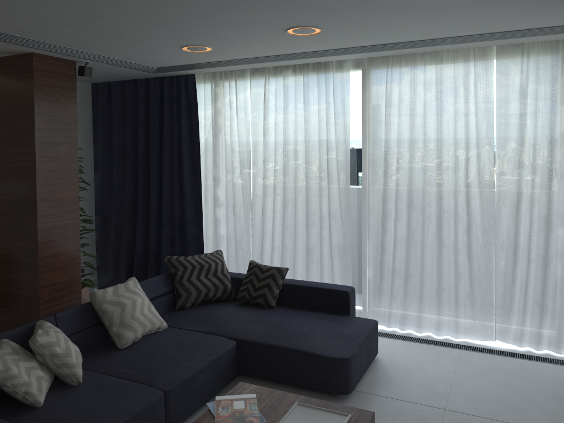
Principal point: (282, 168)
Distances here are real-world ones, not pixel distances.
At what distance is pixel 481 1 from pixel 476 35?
0.87 m

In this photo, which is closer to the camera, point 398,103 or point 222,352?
point 222,352

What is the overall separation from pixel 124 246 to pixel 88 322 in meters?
2.51

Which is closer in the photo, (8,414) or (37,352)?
(8,414)

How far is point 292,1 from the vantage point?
111 inches

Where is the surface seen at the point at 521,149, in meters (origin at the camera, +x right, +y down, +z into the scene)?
(1.97, -0.15, 4.00)

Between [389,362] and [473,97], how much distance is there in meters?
2.32

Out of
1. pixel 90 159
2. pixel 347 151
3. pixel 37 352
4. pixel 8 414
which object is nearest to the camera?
pixel 8 414

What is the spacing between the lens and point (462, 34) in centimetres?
365

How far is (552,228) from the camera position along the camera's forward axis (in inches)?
156

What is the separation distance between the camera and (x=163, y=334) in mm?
3642

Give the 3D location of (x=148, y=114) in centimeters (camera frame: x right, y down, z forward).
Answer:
(-157, -64, 575)

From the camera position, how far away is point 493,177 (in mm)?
4145

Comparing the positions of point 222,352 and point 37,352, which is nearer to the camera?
point 37,352

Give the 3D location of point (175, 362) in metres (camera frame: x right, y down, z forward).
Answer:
(-0.70, 1.27, 3.18)

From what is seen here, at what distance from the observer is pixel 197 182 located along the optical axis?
5.45 meters

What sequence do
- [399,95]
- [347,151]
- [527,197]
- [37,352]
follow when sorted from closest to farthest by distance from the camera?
[37,352] → [527,197] → [399,95] → [347,151]

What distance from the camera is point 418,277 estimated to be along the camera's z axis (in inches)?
176

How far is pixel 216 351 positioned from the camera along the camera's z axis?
11.1 ft

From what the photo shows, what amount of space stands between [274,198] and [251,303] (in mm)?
1201

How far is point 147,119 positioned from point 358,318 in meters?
3.36

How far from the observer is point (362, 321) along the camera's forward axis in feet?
13.0

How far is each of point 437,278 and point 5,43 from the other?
4.11 meters
